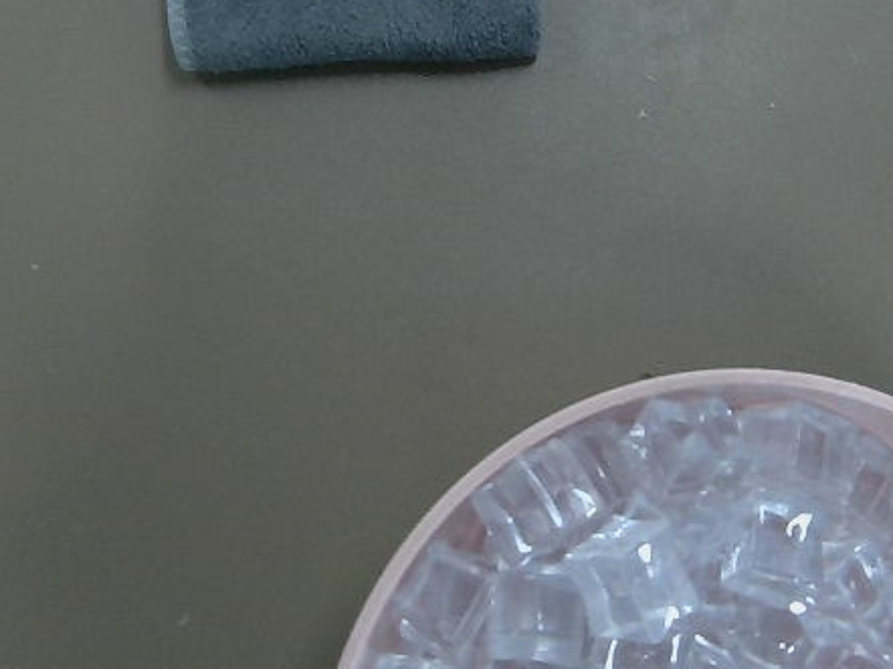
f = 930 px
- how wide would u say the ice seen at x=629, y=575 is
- 27 millimeters
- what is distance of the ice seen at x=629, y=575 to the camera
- 235 millimeters
